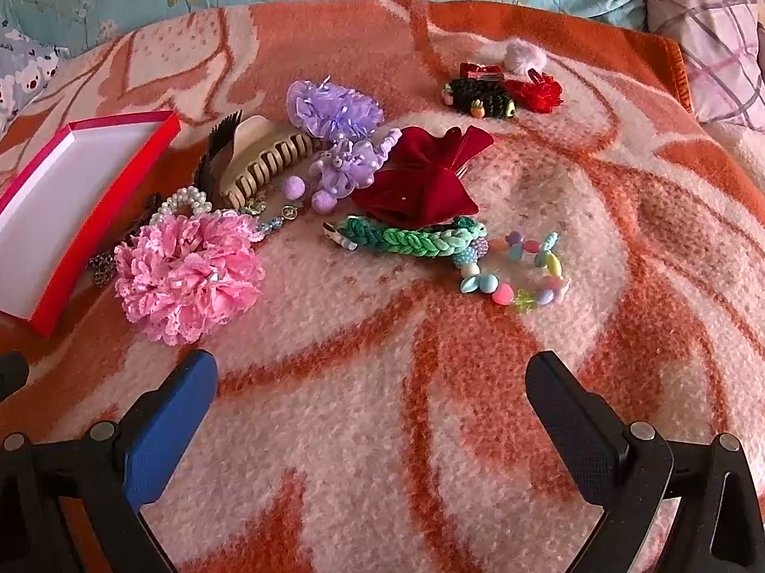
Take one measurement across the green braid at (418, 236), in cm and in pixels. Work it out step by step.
Actual size ≈ 7.7 cm
Edges: (344, 236), (483, 236)
Size in the image = 483 - 344 = 139 px
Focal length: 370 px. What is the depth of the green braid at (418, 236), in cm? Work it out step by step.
Distance = focal length · actual size / size in the image = 370 · 7.7 / 139 = 20.5 cm
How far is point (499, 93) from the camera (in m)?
0.312
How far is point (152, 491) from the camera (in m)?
0.061
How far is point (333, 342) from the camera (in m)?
0.171
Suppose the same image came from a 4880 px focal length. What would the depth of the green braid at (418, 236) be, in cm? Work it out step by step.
Distance = focal length · actual size / size in the image = 4880 · 7.7 / 139 = 270.3 cm
